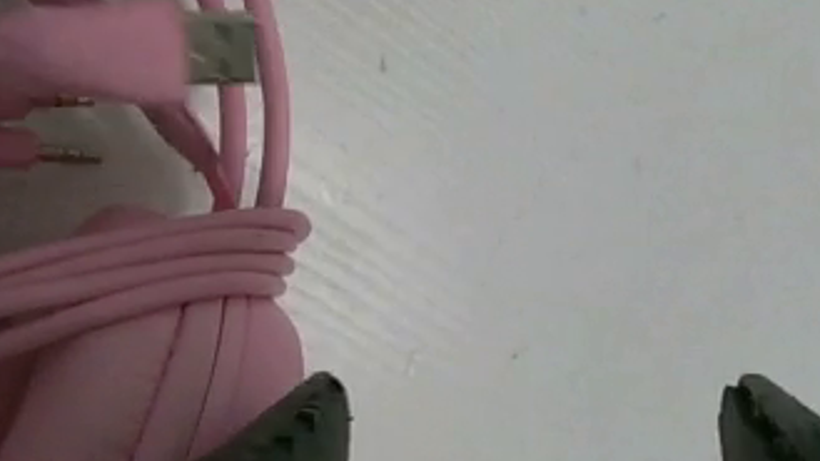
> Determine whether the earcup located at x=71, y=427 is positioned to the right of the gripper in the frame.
no
